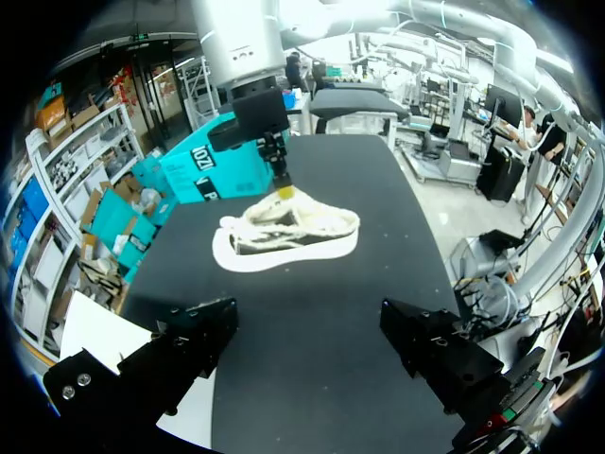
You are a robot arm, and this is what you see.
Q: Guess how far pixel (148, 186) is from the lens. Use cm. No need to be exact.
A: 157 cm
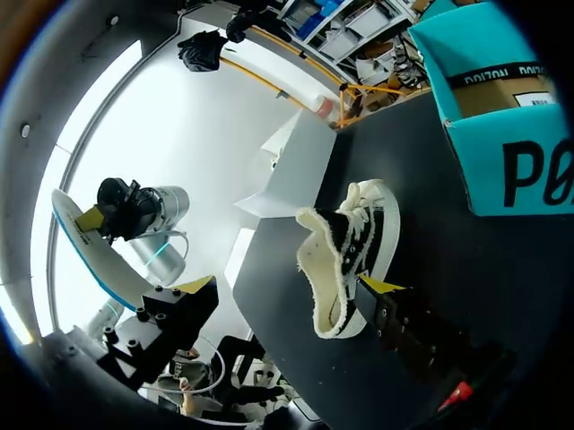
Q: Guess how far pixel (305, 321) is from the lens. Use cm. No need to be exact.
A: 34 cm
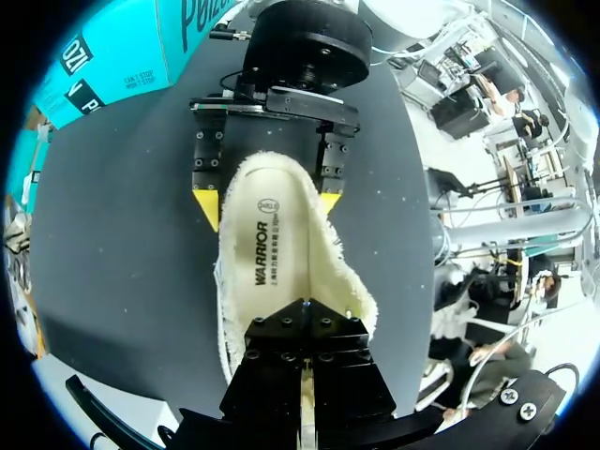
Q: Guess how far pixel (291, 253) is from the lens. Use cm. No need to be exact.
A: 16 cm
